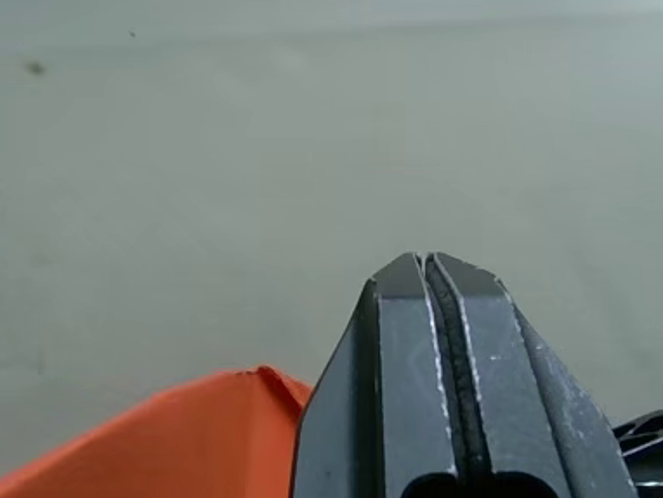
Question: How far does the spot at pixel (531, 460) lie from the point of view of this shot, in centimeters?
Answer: 6.0 cm

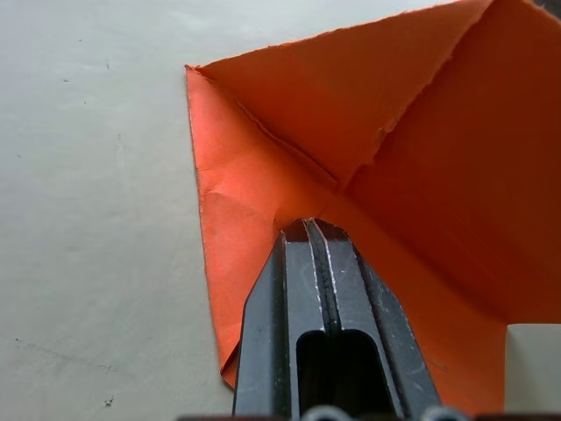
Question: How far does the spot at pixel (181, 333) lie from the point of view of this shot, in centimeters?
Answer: 8.2 cm

